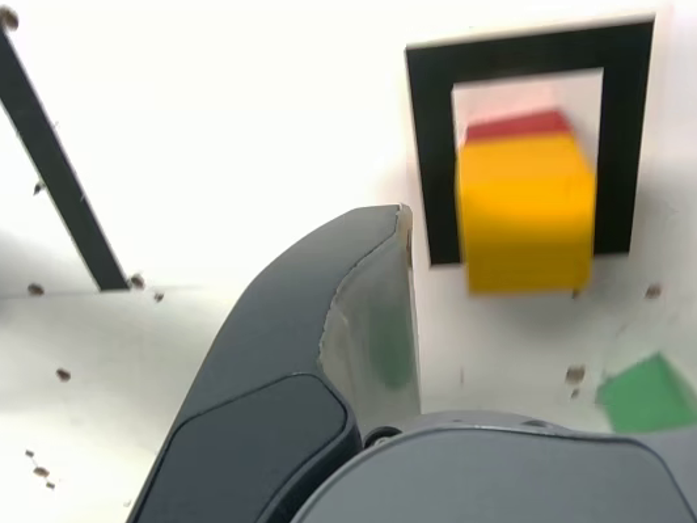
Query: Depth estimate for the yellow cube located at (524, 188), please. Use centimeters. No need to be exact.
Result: 16 centimeters
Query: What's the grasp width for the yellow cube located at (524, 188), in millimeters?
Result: 41 millimeters
